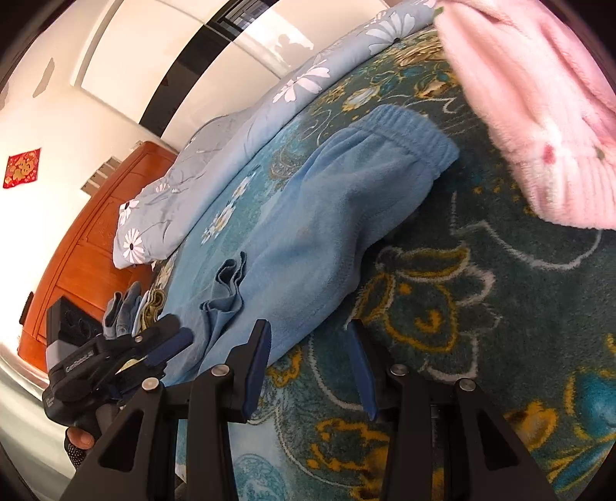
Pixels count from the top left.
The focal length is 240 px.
1. From where this photo was taken, how far away is pixel (399,390)? (in centimetres) Digits only.
7.0
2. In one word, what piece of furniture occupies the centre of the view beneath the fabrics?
Bed
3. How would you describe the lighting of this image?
Bright, indoor lighting
4. Any idea how far pixel (177,128) is from the teal floral bedspread @ (481,308)? (in centimetres) Digits only.
227.1
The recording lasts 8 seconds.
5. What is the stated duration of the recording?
8 seconds
6. Looking at this photo, what's the depth of pixel (137,156)? (in centimetres) Digits only.
127.7
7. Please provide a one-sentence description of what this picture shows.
A blue garment lies on a bed with a dark teal floral cover, with a pale daisy-patterned quilt behind it, a pink plush fabric to the right, and black gripper jaws in the foreground.
